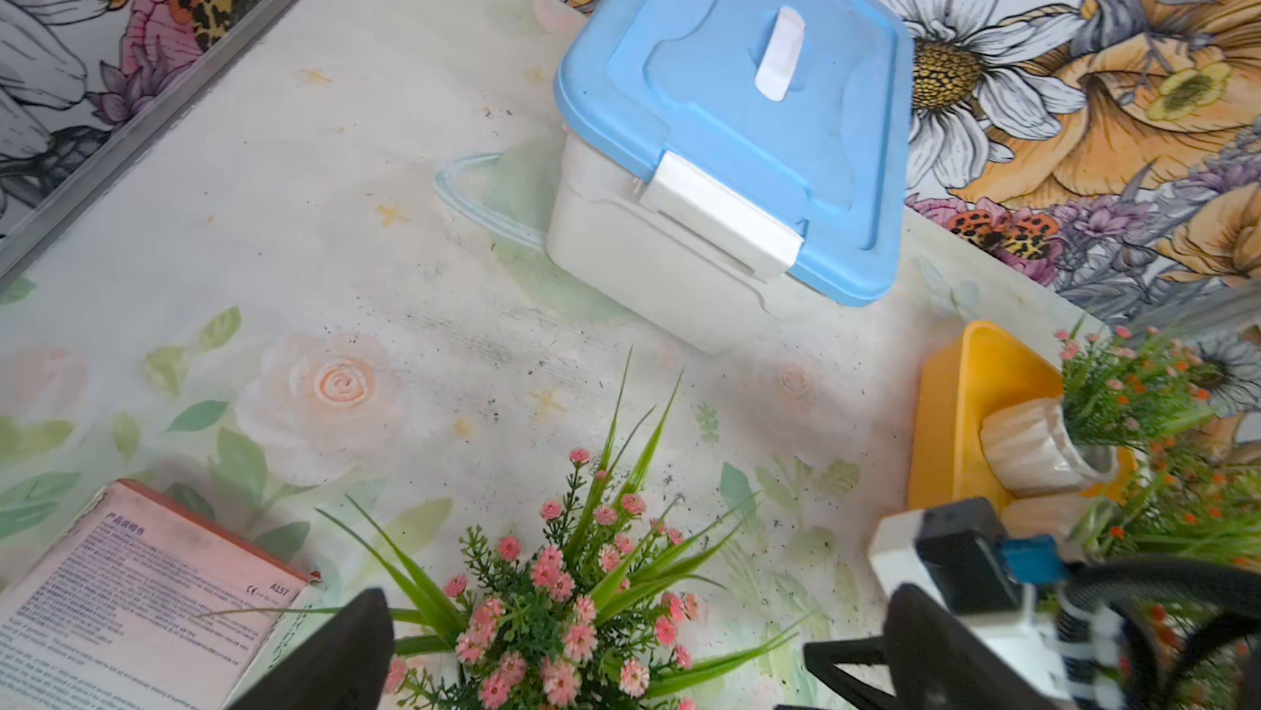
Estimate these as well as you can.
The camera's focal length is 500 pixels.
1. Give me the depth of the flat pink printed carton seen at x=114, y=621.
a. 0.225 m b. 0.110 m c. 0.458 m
a.
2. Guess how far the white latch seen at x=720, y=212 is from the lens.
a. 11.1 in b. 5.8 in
a.
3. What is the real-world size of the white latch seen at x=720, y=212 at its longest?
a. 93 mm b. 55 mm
a.
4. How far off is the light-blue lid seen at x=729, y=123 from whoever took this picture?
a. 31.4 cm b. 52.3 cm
a.
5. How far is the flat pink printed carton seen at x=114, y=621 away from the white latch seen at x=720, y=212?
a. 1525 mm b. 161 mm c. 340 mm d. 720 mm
c.
